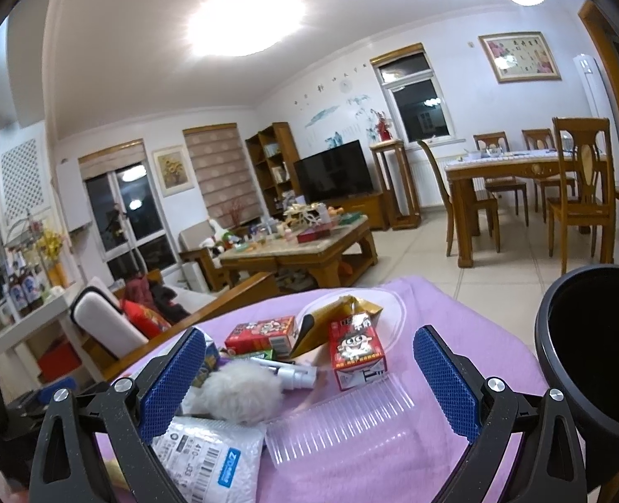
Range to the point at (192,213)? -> 372.8 centimeters
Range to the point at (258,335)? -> 30.0 centimeters
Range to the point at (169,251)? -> 346.6 centimeters
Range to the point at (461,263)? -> 175.3 centimeters
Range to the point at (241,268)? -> 240.8 centimeters
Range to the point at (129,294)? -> 128.0 centimeters
